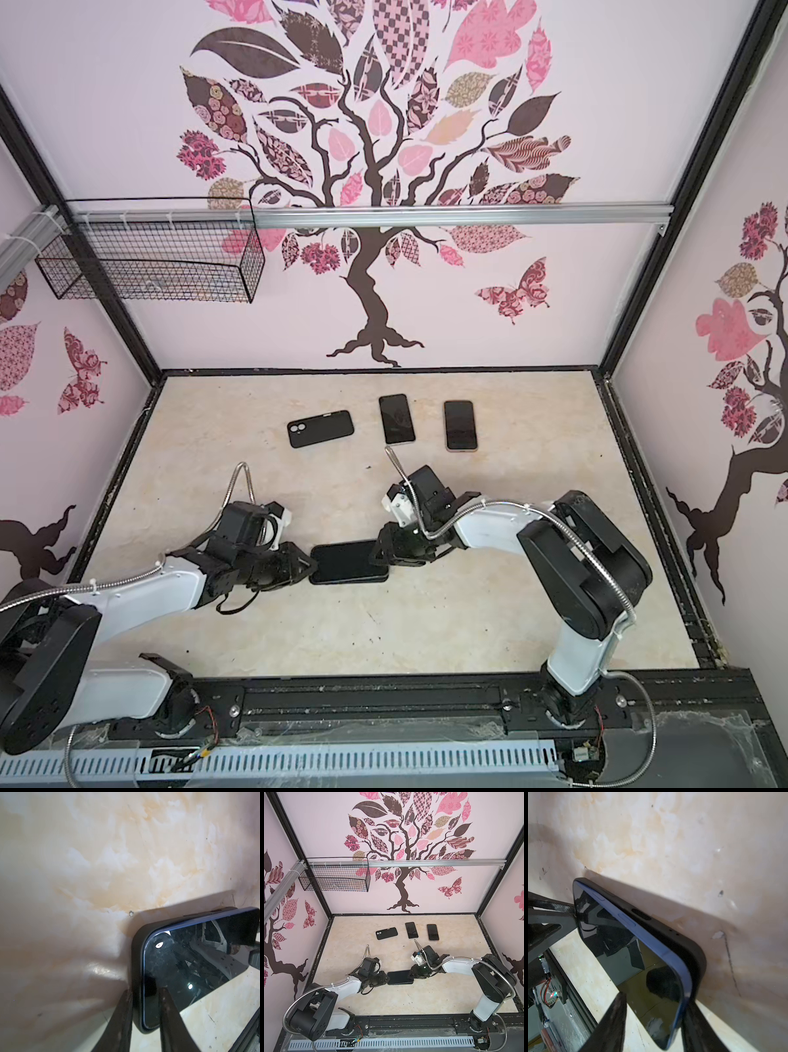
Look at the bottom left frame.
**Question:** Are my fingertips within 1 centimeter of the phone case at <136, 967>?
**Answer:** no

